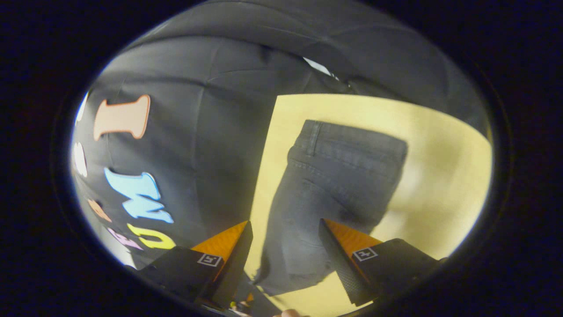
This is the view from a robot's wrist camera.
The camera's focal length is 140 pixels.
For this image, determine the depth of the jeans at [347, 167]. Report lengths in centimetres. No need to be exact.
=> 18
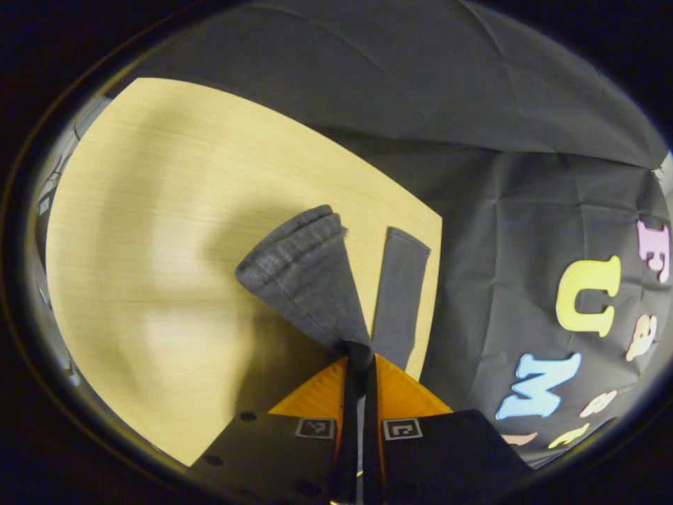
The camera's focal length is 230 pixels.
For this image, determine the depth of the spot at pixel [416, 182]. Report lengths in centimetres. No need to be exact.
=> 111
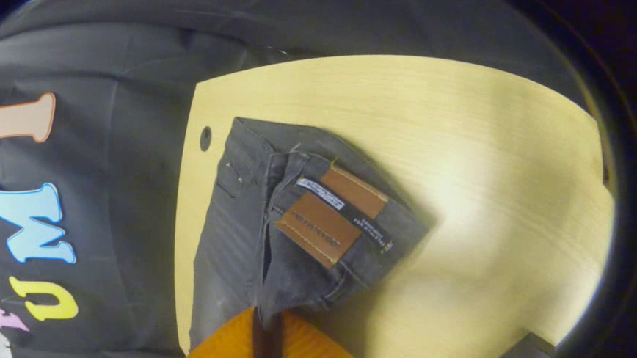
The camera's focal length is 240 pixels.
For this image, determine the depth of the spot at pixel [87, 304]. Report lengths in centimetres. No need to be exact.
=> 42
